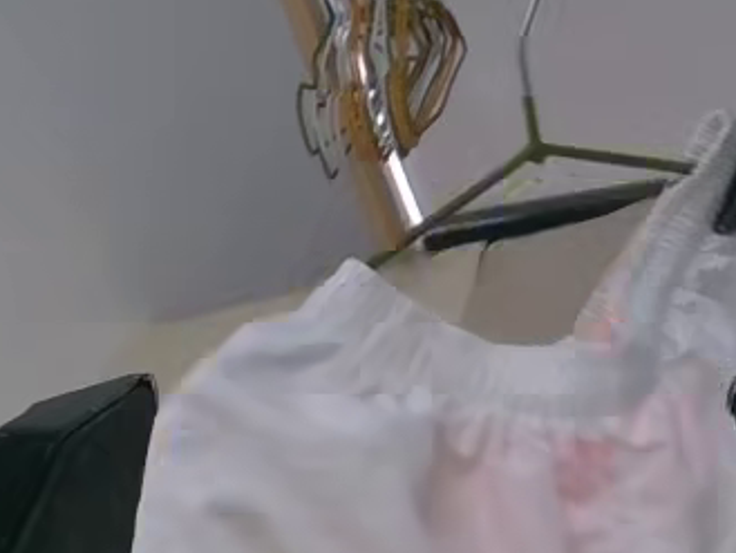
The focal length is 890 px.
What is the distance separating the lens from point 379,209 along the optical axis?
80.9 cm

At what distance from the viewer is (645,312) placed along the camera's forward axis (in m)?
0.329

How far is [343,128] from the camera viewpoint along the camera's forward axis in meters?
0.709

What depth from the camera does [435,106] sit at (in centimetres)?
81.5

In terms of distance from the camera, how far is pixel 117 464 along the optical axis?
8.8 centimetres

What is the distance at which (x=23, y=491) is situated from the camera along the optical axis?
69mm

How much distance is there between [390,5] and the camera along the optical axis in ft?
2.584

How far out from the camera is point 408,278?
811mm
